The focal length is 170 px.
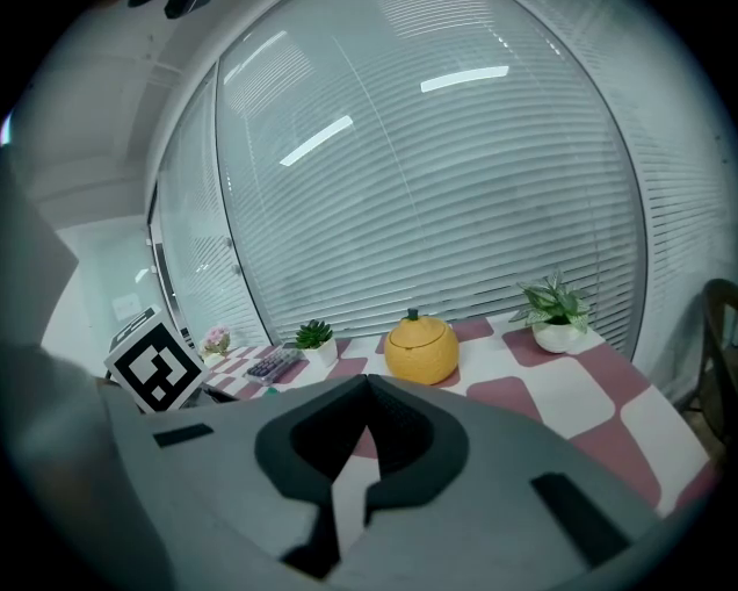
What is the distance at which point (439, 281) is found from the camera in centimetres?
34.1

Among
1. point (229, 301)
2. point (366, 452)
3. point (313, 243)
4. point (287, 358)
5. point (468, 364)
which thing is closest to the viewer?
point (366, 452)

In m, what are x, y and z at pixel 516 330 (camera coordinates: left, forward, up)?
(-0.223, 0.216, -0.053)

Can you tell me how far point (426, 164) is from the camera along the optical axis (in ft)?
0.90

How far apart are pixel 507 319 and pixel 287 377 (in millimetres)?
419

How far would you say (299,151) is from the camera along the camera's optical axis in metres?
0.34

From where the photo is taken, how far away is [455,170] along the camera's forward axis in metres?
0.26

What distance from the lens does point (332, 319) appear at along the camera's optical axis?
460mm

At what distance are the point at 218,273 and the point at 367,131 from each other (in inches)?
28.96

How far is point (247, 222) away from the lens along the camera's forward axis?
18.31 inches

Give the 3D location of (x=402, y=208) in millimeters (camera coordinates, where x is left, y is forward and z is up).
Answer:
(-65, 318, 170)

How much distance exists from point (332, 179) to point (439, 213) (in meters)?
0.24

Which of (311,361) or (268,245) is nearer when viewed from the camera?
(311,361)

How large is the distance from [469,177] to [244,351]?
83.3cm

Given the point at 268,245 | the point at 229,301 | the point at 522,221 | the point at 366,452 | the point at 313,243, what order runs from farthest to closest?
the point at 229,301, the point at 268,245, the point at 313,243, the point at 522,221, the point at 366,452

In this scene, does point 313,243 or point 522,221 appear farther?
point 313,243

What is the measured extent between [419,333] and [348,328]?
10.86 inches

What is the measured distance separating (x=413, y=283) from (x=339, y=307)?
0.637 feet

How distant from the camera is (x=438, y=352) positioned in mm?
183

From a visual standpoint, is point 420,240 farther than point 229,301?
No

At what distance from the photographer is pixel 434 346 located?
0.604 feet

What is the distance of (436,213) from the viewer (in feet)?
0.98

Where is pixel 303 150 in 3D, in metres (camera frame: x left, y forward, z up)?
(0.161, 0.339, 0.353)
